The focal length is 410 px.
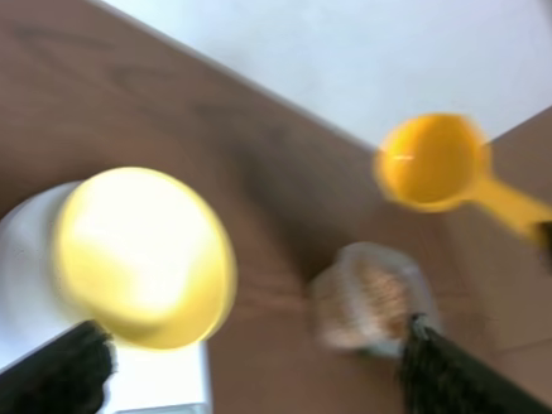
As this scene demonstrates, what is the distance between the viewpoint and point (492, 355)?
814mm

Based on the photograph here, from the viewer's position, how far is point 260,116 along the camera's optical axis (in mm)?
597

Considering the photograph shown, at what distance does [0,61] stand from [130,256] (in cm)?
20.6

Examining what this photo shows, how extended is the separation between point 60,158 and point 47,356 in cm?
29.4

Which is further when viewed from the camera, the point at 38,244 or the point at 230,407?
the point at 230,407

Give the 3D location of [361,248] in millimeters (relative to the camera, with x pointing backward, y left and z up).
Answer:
(-471, -97, -46)

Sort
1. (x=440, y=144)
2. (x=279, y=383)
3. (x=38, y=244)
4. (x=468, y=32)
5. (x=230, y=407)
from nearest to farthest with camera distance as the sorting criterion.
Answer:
(x=38, y=244)
(x=440, y=144)
(x=230, y=407)
(x=279, y=383)
(x=468, y=32)

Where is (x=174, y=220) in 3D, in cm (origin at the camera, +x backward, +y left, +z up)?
(-29.7, 7.4, -1.0)

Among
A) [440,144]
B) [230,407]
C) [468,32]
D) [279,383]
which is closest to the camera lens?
[440,144]

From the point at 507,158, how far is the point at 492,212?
2.479 ft

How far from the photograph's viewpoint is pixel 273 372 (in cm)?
38.6

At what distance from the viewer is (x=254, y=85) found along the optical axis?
62.3 centimetres

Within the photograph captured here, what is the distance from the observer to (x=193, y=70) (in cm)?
52.6

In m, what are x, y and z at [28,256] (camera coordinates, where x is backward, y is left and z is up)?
(-0.235, 0.146, -0.029)

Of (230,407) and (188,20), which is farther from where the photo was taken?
(188,20)

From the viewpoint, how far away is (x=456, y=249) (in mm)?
947

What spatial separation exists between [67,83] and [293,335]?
330 mm

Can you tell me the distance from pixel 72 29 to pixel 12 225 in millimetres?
251

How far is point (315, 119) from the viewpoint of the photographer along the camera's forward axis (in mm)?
734

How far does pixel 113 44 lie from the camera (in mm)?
435

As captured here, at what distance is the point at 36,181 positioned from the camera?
30.2 cm

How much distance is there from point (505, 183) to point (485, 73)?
0.268 m

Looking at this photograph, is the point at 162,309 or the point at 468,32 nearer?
the point at 162,309
